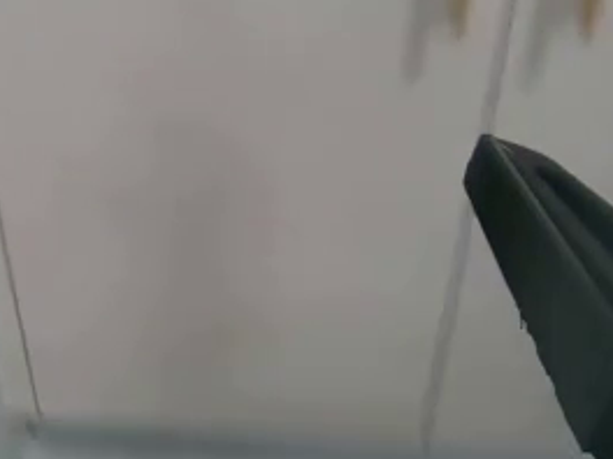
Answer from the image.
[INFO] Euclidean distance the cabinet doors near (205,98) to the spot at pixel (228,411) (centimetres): 33.9
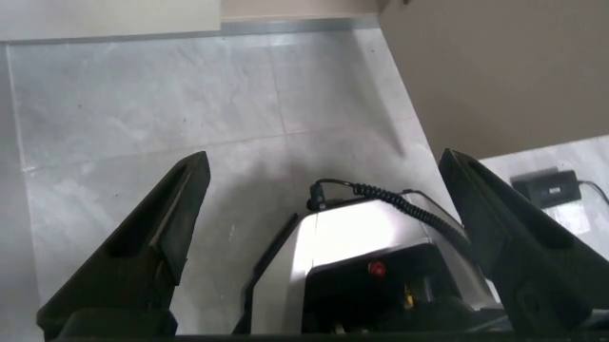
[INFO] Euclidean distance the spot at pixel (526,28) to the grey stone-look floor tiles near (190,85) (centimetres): 67.1
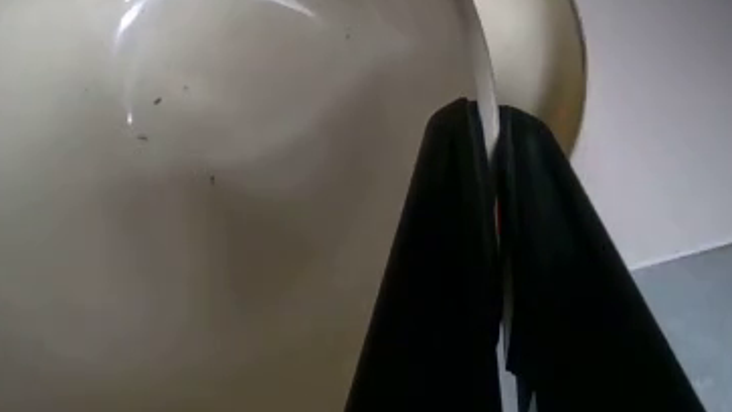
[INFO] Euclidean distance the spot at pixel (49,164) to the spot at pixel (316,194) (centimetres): 7.4
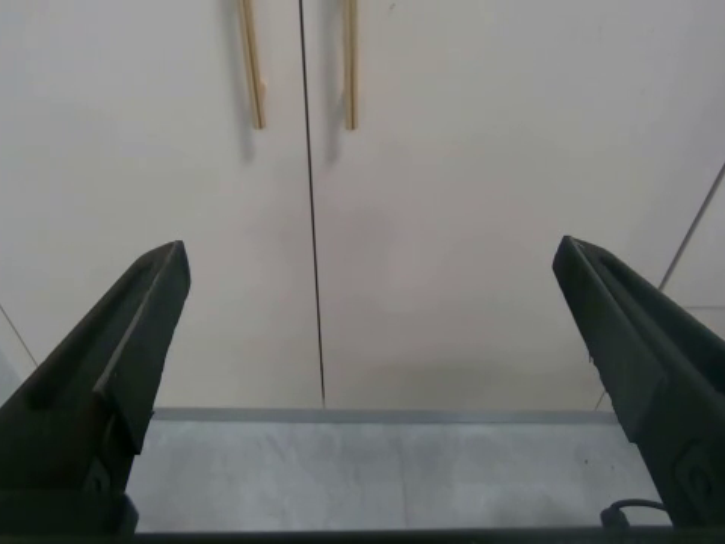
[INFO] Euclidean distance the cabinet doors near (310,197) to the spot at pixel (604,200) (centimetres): 27.0
